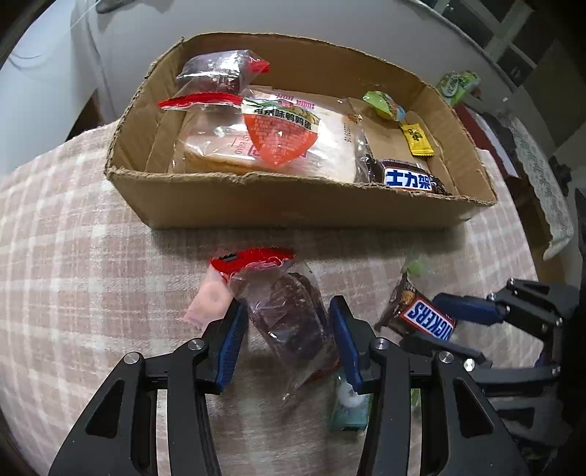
How far off is the cardboard box at [293, 205] from whoever took this picture? Give it in inches. Tell me briefly.
Approximately 4.1 inches.
How far off is point [321, 193] from whoever took this picture? Give it in inches. Tell me briefly.
Approximately 3.7 inches.
How far off is the pink sachet at [209, 300] from whoever took this picture? Give it in inches. Tell me briefly.
Approximately 4.7 inches.
How far off is the bread pack at [337, 144] from whoever took this picture? Give it in inches. Tell me briefly.
Approximately 5.1 inches.
How far off is point [373, 207] from whoever took this picture? Give it in inches. Tell me briefly.
Approximately 4.4 inches.
How far off is point [420, 210] from whoever took this picture? Give it in inches. Tell me briefly.
Approximately 4.6 inches.
Figure out the depth difference between point [392, 78] and the closer point [187, 153]
Give it in inches. Tell me briefly.
Something like 2.8 inches.
